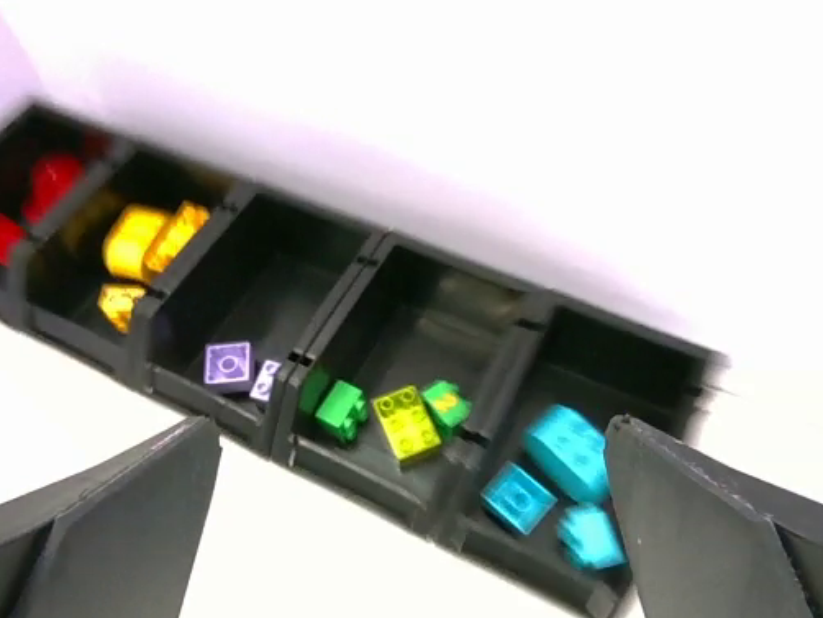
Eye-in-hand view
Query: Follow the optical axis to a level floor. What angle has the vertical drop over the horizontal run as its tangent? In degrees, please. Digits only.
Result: 55
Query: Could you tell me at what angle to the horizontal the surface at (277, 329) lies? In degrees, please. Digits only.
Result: 0
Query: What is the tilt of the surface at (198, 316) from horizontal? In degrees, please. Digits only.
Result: 90
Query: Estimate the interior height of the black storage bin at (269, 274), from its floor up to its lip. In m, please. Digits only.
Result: 0.08
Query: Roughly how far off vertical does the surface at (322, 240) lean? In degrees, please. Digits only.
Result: 0
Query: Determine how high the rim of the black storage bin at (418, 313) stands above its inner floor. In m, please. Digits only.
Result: 0.08
